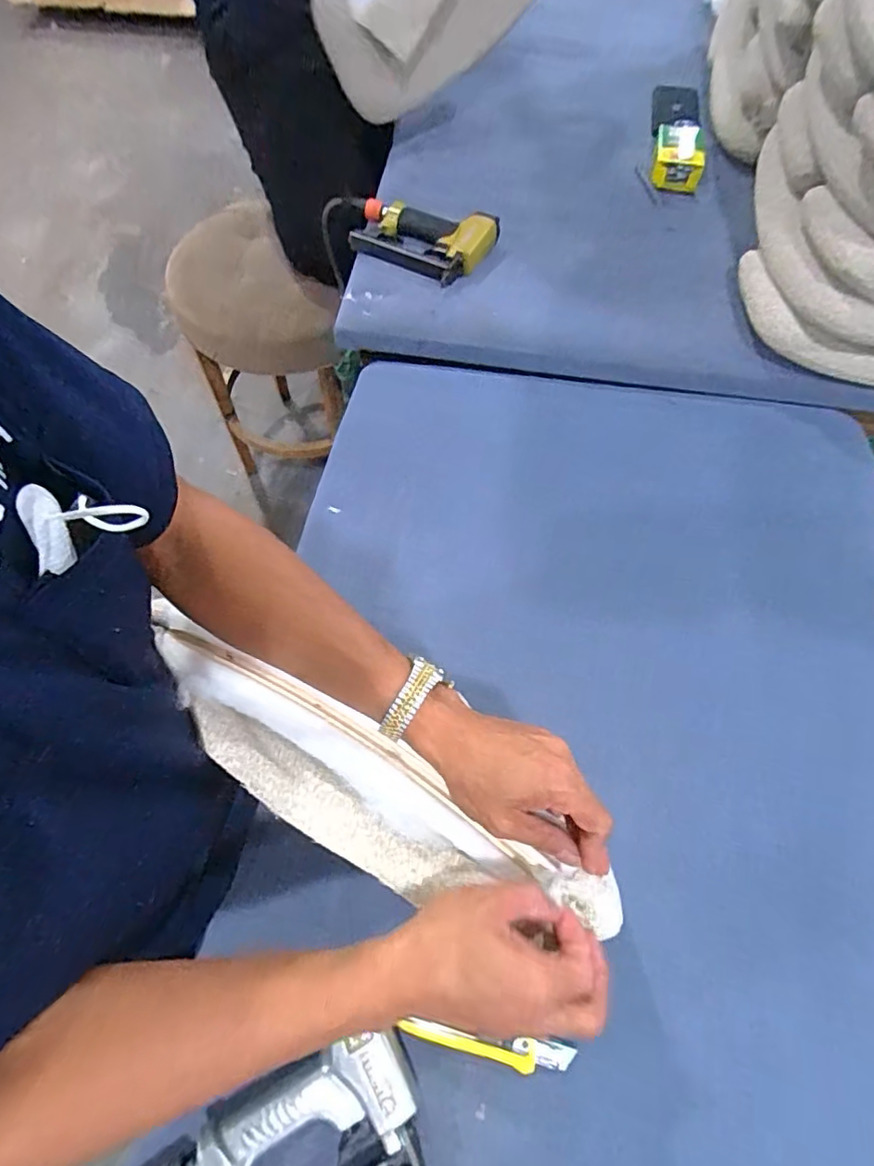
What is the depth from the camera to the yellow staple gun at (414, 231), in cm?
89.3
